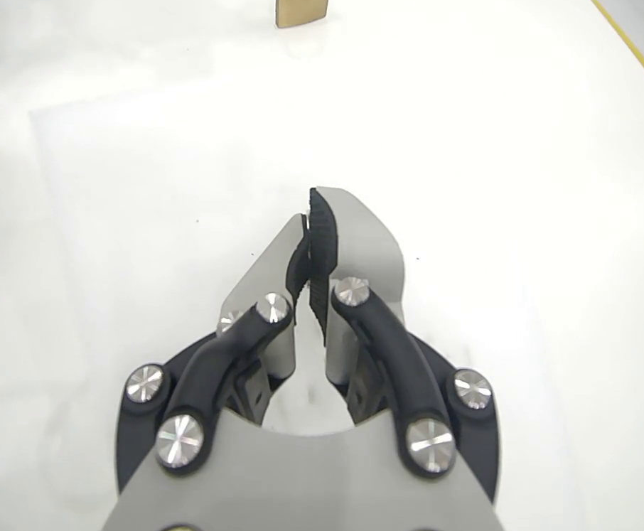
The surface at (x=389, y=170) — depth? Round it.
Answer:
About 23 cm.
The surface at (x=510, y=26) — depth? Round it.
Answer:
About 29 cm.
The surface at (x=23, y=457) — depth? Round it.
Answer:
About 16 cm.
The surface at (x=151, y=416) — depth? Round it.
Answer:
About 7 cm.
The surface at (x=109, y=486) — depth? Round it.
Answer:
About 16 cm.
The surface at (x=582, y=368) — depth? Round it.
Answer:
About 21 cm.
Please report the distance between the lens and the surface at (x=424, y=131). Round it.
Answer:
About 24 cm.
So how far is the surface at (x=582, y=368) from the surface at (x=389, y=170)? Round it.
Answer:
About 16 cm.
